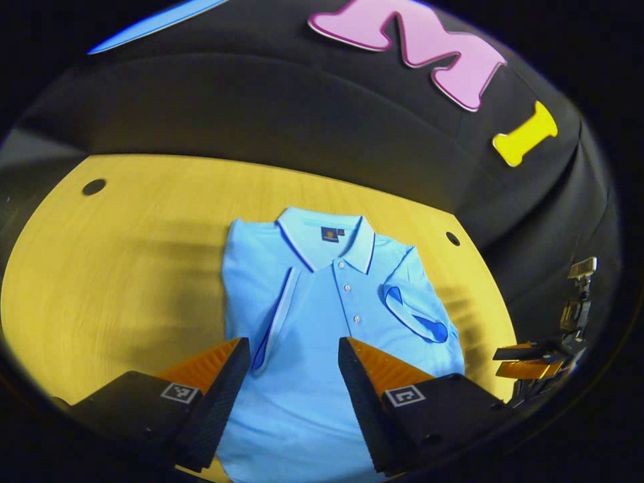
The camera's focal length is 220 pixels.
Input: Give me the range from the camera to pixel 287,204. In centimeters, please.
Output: ~36 centimeters
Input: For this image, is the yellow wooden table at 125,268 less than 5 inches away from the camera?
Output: no
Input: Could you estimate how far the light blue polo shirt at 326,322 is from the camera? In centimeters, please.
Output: ~23 centimeters
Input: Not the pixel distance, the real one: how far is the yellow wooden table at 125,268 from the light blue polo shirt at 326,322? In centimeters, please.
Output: ~26 centimeters
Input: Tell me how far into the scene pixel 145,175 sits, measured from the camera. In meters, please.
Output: ~0.28 meters
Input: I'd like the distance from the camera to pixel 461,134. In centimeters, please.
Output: ~32 centimeters
